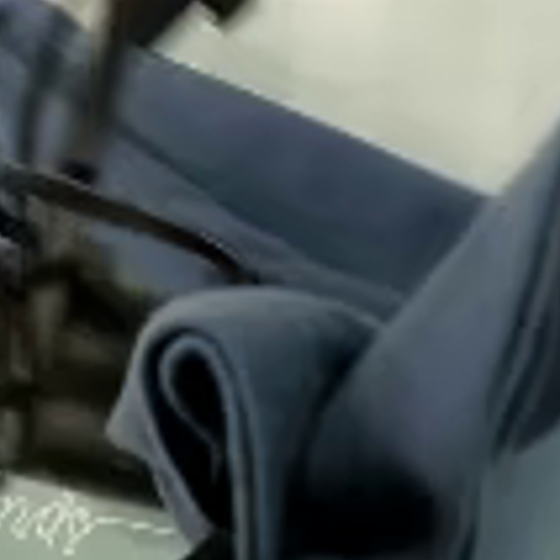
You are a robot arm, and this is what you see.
point (29, 18) depth value - 52 cm
viewer distance to point (287, 34) - 47 cm
point-to-point distance point (287, 34)–point (76, 552) - 23 cm
point (425, 176) depth - 43 cm
depth of point (398, 92) - 44 cm
sensor-to-point (76, 7) distance - 53 cm
